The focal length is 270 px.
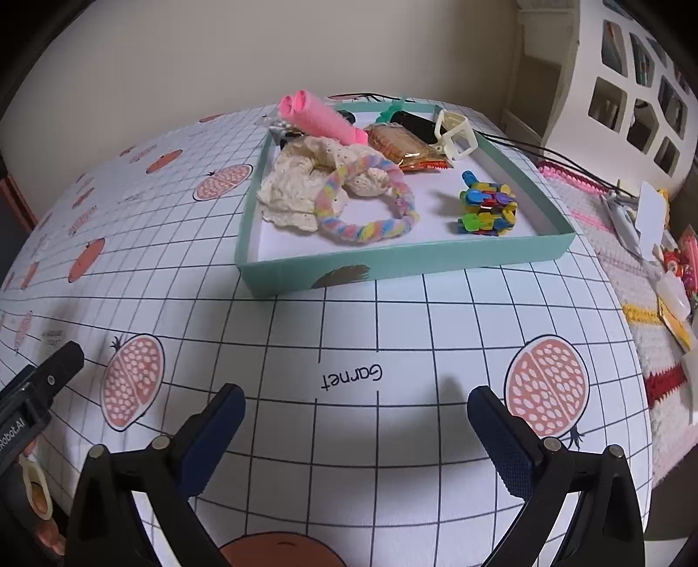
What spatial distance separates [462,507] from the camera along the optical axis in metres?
0.090

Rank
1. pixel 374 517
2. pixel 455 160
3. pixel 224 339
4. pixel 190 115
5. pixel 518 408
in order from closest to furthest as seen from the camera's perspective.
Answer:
pixel 374 517
pixel 518 408
pixel 224 339
pixel 455 160
pixel 190 115

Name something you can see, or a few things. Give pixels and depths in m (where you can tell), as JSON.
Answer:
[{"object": "gridded tablecloth", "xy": [349, 340], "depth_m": 0.139}, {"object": "snack packet", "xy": [406, 146], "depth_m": 0.208}, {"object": "pastel braided ring", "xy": [371, 214]}, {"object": "shallow green tray", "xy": [406, 257], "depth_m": 0.144}]

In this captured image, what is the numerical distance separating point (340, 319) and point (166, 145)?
539 millimetres

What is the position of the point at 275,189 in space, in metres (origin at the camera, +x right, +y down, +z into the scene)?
(-0.055, -0.083, 0.171)

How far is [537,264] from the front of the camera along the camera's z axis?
16.7 cm

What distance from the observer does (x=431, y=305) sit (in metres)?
0.149

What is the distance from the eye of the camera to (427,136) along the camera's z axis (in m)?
0.238

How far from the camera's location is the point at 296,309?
0.492 feet

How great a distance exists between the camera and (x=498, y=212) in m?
0.156

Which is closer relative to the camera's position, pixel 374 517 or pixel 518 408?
pixel 374 517

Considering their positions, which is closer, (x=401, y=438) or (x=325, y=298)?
(x=401, y=438)

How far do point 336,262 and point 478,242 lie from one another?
0.269 feet

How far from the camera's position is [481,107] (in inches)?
16.90

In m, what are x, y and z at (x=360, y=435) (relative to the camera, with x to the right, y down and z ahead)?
(0.003, 0.058, 0.112)

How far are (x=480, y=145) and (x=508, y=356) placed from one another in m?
0.238

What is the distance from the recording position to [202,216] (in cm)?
20.7

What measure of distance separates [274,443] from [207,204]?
0.220 meters
